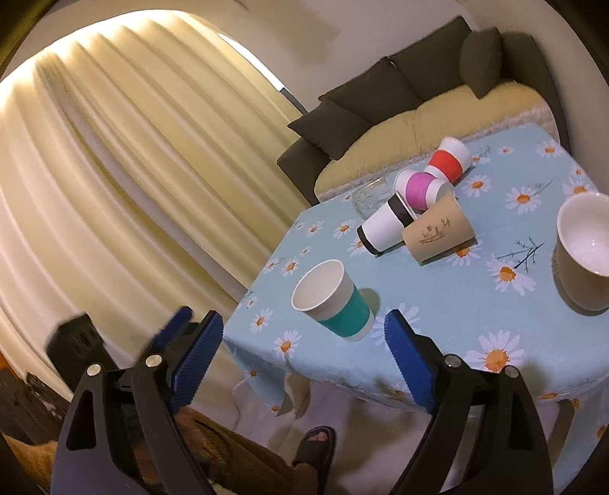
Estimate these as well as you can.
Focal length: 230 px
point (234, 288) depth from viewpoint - 40.0 in
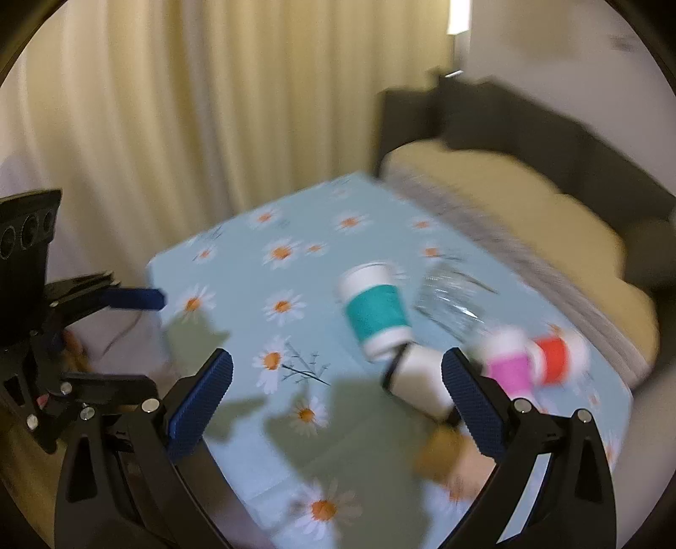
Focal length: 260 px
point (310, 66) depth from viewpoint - 26.3 in
